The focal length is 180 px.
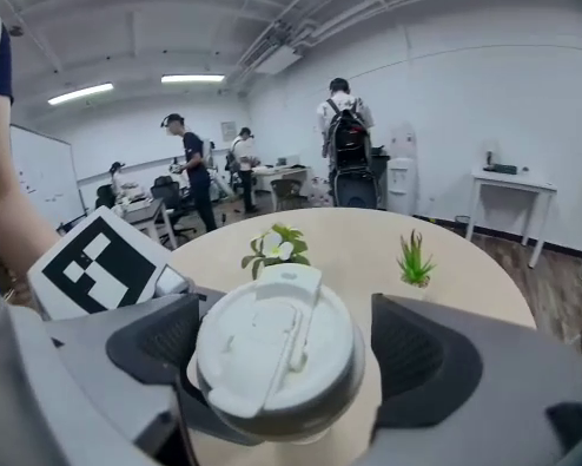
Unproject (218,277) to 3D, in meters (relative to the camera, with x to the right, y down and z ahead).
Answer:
(-0.184, 0.119, 0.437)

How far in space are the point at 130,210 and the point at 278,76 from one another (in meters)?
3.89

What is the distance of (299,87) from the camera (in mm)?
2779

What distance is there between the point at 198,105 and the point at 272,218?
475.1 centimetres

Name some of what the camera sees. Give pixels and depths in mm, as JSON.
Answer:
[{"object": "lid", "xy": [268, 336], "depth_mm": 72}]

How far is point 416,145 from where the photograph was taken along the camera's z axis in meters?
1.85

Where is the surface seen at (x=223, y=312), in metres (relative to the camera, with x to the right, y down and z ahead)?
(-0.036, 0.043, 0.090)

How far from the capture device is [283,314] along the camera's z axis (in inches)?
3.21

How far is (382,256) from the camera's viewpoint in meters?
0.44

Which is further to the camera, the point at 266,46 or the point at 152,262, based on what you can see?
the point at 266,46

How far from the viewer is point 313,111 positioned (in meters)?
2.77

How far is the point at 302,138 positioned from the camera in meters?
3.21

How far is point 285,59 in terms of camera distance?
235.7 centimetres

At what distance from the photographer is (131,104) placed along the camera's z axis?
2.48 meters

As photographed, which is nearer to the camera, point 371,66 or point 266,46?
point 371,66

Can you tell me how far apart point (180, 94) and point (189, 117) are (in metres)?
0.62

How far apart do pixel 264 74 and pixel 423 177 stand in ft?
13.67

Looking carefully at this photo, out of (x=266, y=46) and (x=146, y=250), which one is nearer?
(x=146, y=250)
